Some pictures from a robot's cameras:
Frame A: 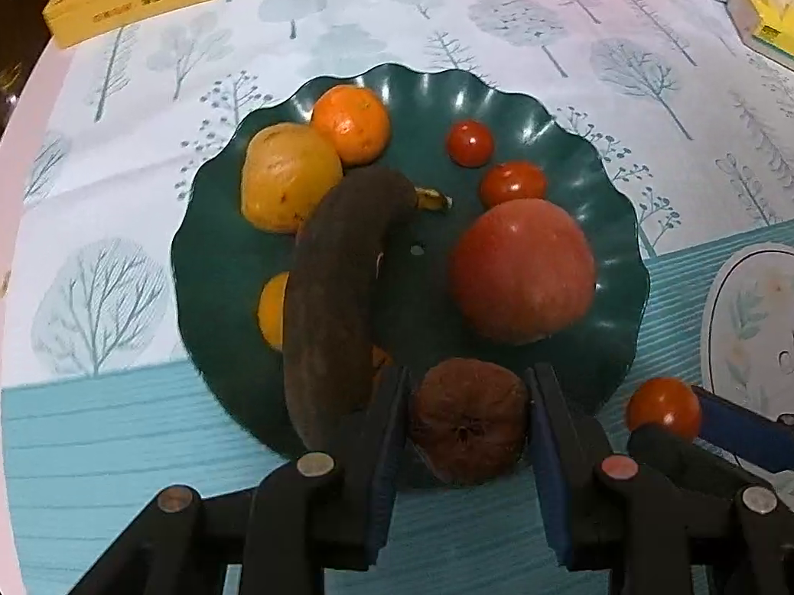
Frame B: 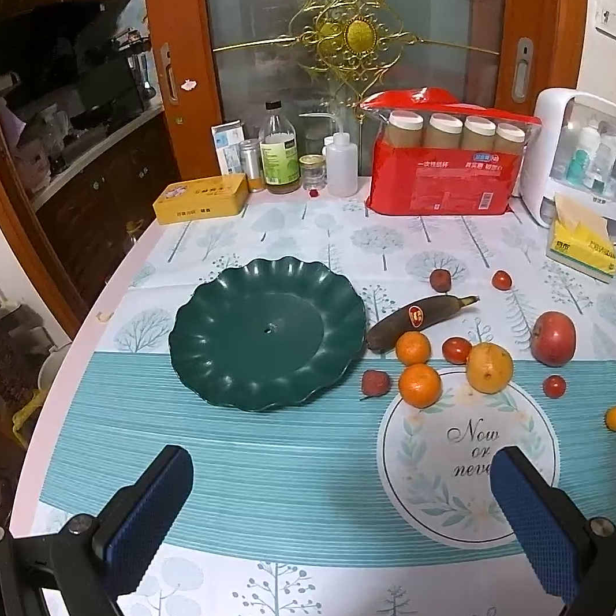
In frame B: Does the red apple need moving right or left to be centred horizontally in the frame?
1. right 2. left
2
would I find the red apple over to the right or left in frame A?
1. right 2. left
1
